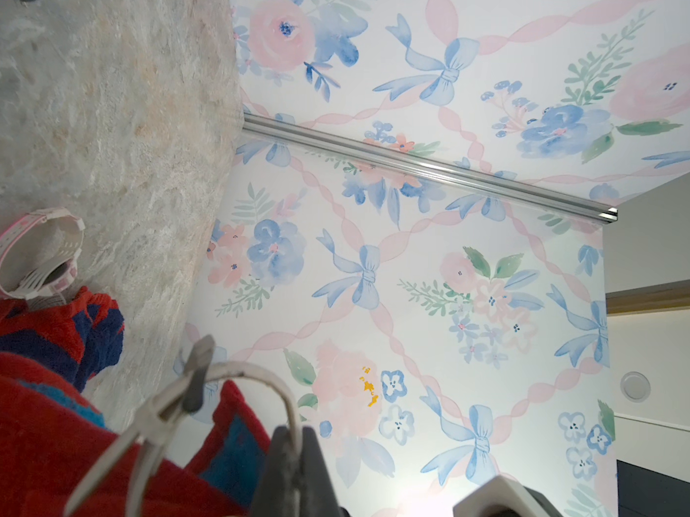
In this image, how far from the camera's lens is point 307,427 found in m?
0.092

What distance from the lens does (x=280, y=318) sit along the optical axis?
718mm

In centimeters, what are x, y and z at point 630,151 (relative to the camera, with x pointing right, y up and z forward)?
(54.9, 19.8, 73.7)

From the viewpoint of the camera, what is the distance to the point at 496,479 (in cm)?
14.7

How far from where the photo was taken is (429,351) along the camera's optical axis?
0.768m

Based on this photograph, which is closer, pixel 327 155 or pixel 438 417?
pixel 438 417

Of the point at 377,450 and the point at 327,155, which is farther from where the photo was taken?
the point at 327,155

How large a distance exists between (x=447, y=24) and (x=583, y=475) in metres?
0.841

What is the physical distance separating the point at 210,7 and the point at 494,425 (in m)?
0.872

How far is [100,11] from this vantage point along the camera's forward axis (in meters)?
0.219

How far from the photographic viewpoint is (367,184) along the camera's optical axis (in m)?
0.829

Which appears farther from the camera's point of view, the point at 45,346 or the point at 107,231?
the point at 107,231

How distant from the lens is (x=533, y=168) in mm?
823

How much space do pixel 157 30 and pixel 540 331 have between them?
88.7 cm

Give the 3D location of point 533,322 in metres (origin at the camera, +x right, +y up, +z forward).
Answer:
(0.419, -0.136, 0.824)

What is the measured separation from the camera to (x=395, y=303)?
77.8cm

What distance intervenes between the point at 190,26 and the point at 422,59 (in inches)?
15.29
